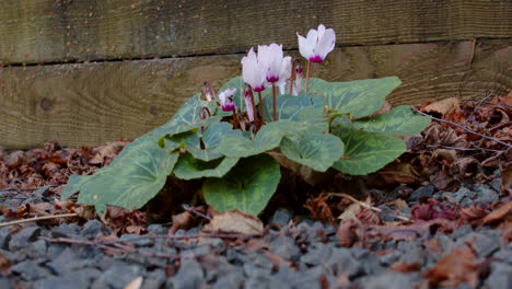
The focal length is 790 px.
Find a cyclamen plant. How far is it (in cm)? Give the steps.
Location: (259, 136)
Endpoints: (62, 192), (407, 106)
Apparent size = √((407 − 62)² + (192 − 106)²) = 356 px
Real size ≈ 21.5 cm
Distance from the camera = focal length × real size / apparent size = 790 × 21.5 / 356 = 47.7 cm
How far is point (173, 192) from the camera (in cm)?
49.2
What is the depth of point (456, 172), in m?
0.498
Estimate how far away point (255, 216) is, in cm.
43.2
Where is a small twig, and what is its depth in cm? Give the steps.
Location: (142, 238)
Endpoints: (39, 238), (252, 235)
Apparent size = √((252 − 39)² + (238 − 235)²) = 213 px
Real size ≈ 11.1 cm
Distance from the camera = focal length × real size / apparent size = 790 × 11.1 / 213 = 41.2 cm
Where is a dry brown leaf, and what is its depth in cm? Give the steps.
Location: (235, 223)
Endpoints: (208, 223), (263, 224)
Apparent size = √((263 − 208)² + (224 − 223)²) = 55 px
Real size ≈ 2.9 cm
Distance from the camera = focal length × real size / apparent size = 790 × 2.9 / 55 = 41.7 cm
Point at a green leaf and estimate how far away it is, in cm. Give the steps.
Location: (129, 178)
Endpoints: (80, 203), (177, 153)
Apparent size = √((177 − 80)² + (203 − 153)²) = 109 px
Real size ≈ 6.6 cm
Distance from the camera = focal length × real size / apparent size = 790 × 6.6 / 109 = 47.8 cm
